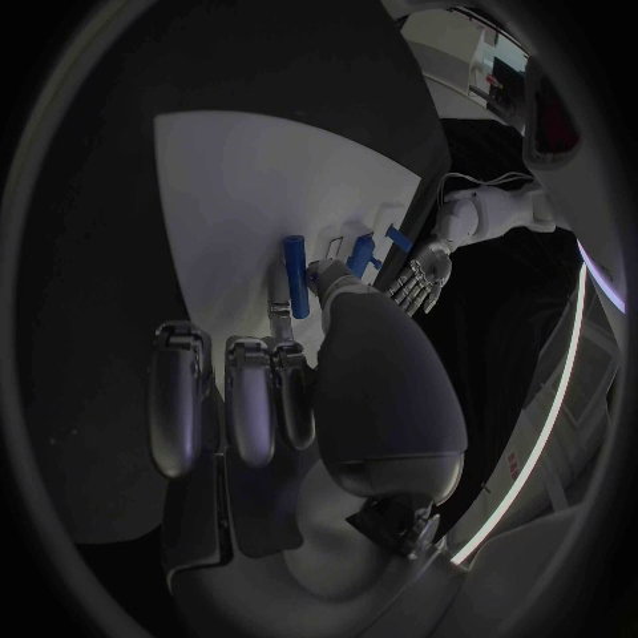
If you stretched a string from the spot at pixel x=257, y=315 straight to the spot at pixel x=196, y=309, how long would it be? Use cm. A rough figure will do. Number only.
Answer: 5
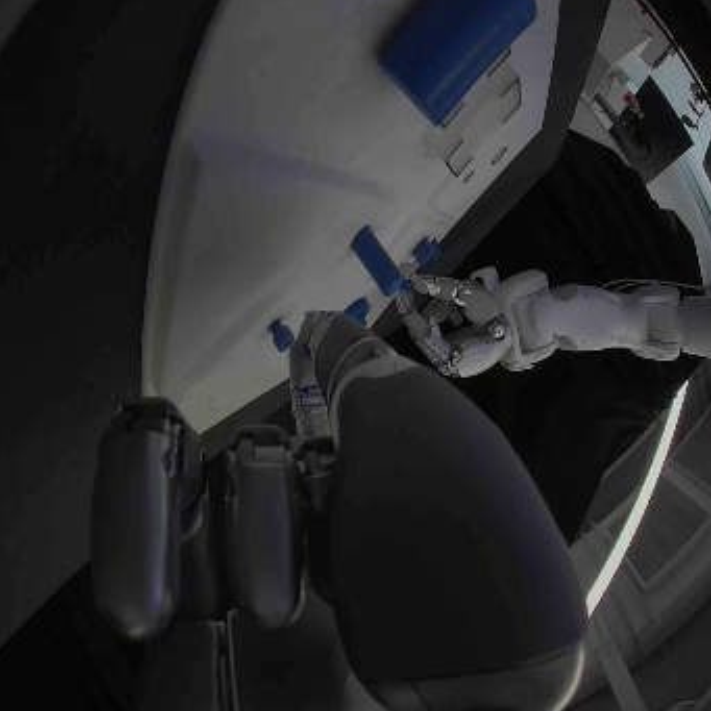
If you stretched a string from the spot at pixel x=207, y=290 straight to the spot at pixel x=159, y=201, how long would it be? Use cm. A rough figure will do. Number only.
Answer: 3
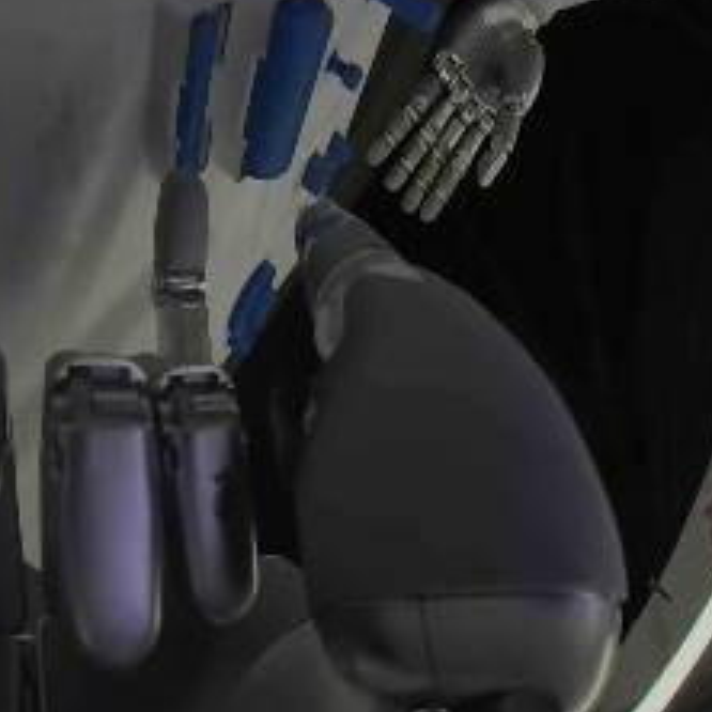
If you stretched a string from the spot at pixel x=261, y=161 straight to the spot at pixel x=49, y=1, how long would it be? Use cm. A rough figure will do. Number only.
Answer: 10
